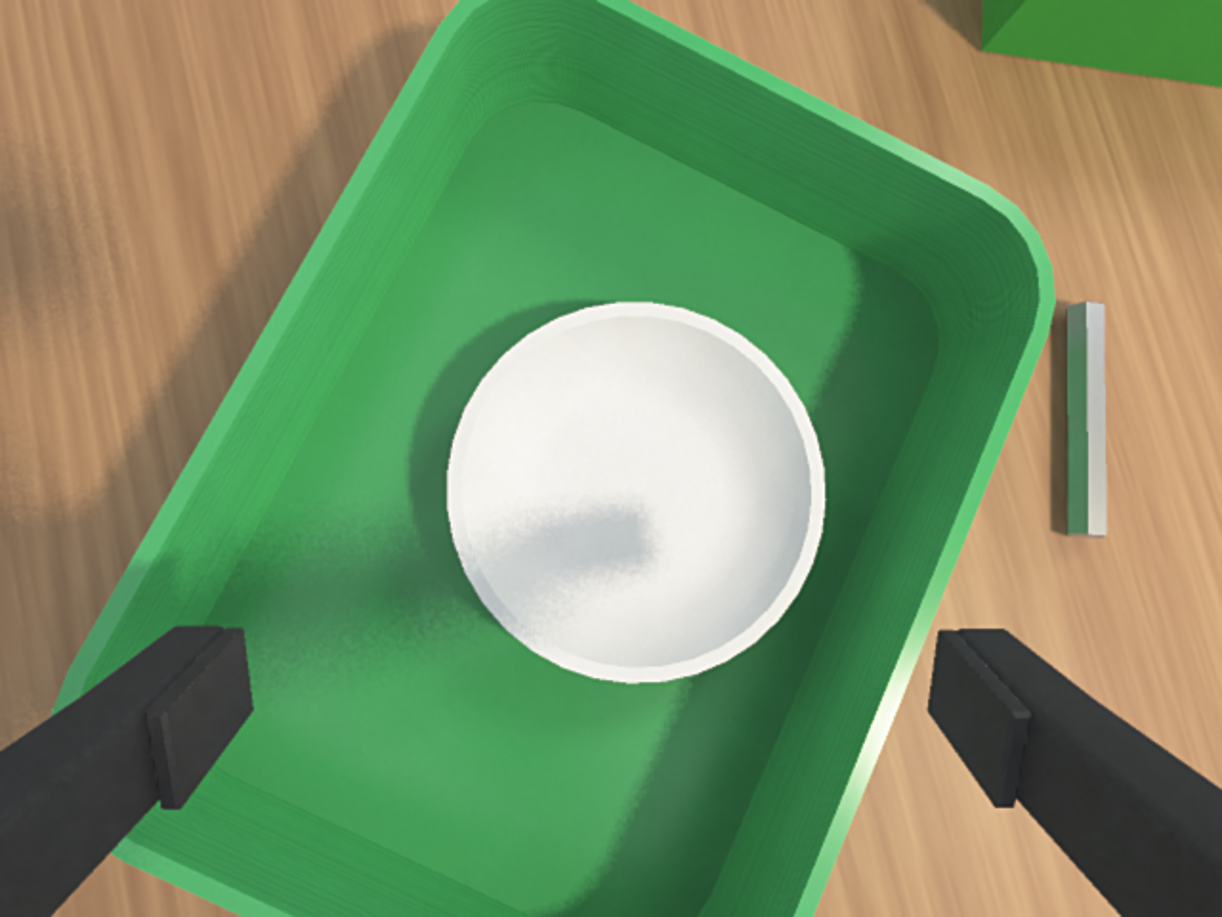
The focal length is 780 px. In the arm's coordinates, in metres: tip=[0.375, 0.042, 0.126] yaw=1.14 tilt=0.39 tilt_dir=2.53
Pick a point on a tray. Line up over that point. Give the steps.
Tray: at (363, 411)
Where the gripper would land: (573, 628)
Error right in the image ≈ -0.047 m
Error up in the image ≈ 0.048 m
Image right, in the arm's axes = (cos(yaw), sin(yaw)) = (cos(1.14), sin(1.14)) = (0.418, 0.909)
Image up, in the arm's axes = (-sin(yaw), cos(yaw)) = (-0.909, 0.418)
Move = error right × image right + error up × image up = -0.047 × (0.418, 0.909) + 0.048 × (-0.909, 0.418) = (-0.063, -0.023) m
Target = tip + move = (0.375, 0.042) + (-0.063, -0.023) = (0.312, 0.019) m
Distance to move = √((-0.063)² + (-0.023)²) = 0.067 m
Lined up already (within 0.02 m)? 0.067 ≥ 0.02, so no
